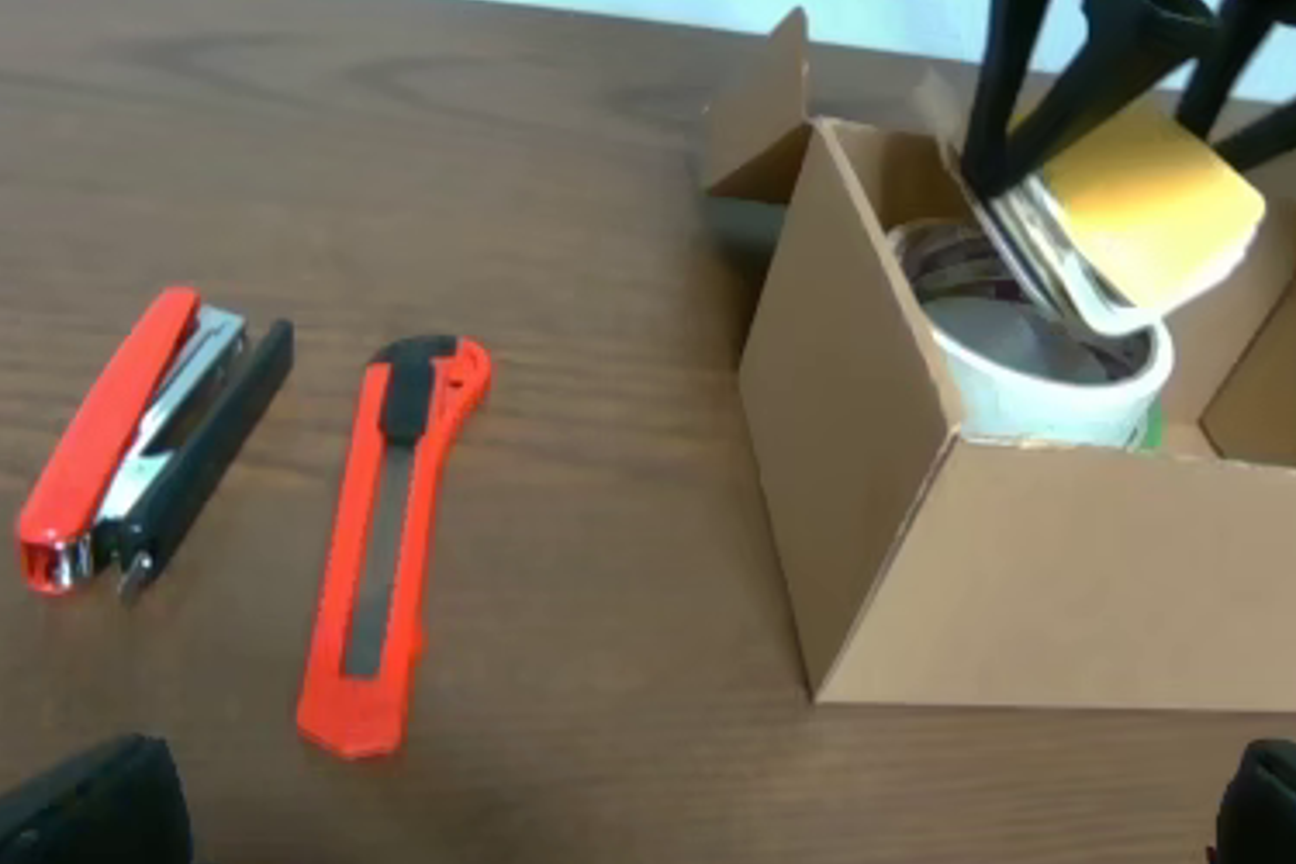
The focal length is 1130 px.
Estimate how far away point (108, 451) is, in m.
0.271
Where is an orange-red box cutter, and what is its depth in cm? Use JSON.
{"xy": [426, 381], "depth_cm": 33.8}
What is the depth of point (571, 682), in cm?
28.0
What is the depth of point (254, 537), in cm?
29.1
